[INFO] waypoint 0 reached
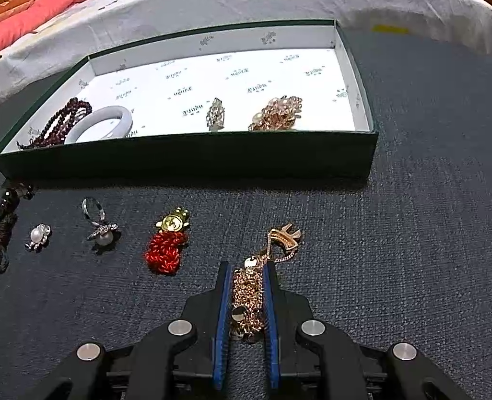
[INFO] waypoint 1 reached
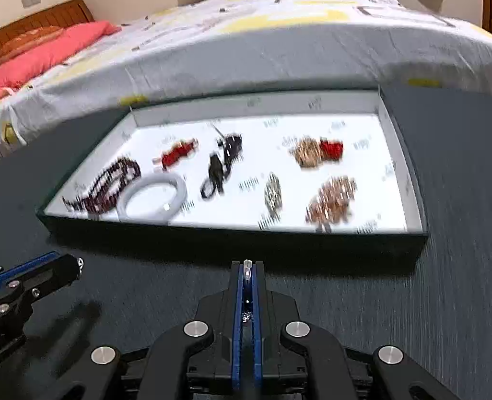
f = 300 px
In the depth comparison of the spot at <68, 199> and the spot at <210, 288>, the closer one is the spot at <210, 288>.
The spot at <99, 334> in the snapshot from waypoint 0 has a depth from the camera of 0.126m.
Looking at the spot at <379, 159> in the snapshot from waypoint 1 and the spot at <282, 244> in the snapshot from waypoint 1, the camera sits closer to the spot at <282, 244> in the snapshot from waypoint 1.
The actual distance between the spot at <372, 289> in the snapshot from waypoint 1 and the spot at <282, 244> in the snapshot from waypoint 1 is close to 0.065m.
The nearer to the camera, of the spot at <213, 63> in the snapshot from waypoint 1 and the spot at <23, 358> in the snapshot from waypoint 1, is the spot at <23, 358> in the snapshot from waypoint 1.
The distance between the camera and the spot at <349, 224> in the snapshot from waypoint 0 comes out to 0.149m.
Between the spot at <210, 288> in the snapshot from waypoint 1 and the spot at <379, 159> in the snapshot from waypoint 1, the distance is 0.186m.
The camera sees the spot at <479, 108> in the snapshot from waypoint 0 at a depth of 0.206m.
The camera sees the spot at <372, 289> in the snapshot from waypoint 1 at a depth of 0.167m.
